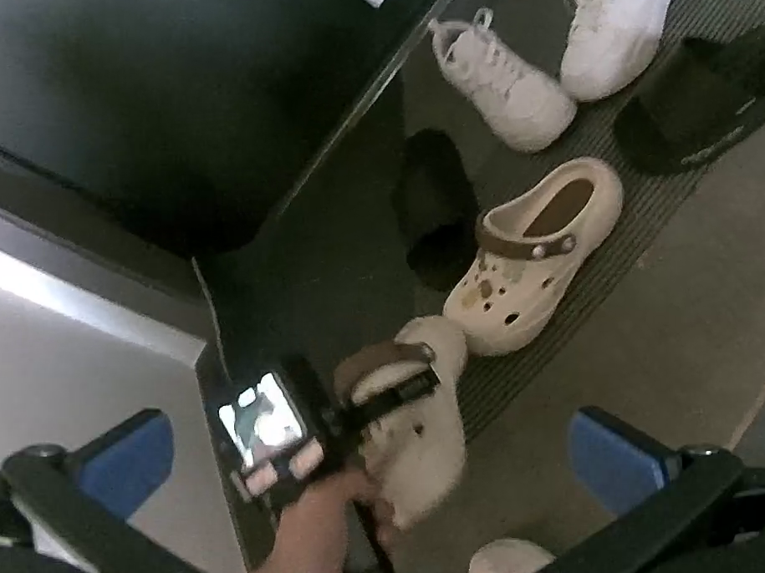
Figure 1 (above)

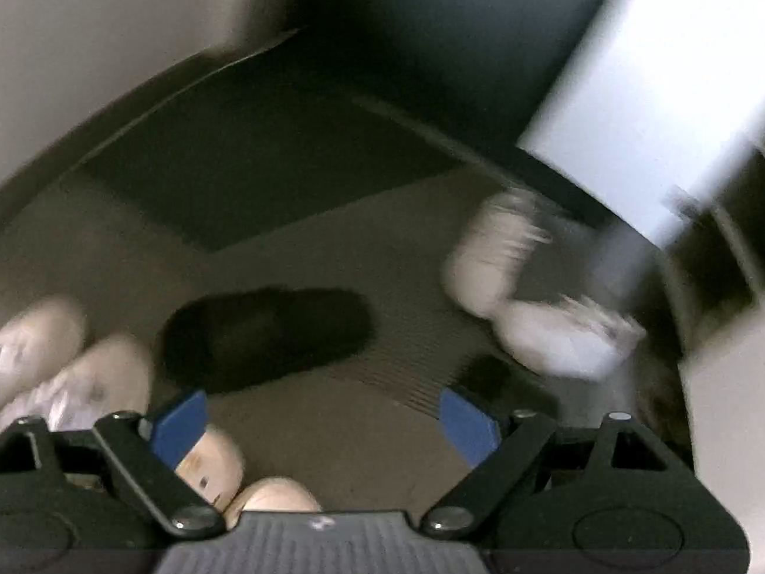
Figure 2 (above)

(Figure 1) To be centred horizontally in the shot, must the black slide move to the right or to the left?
left
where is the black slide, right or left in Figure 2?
left
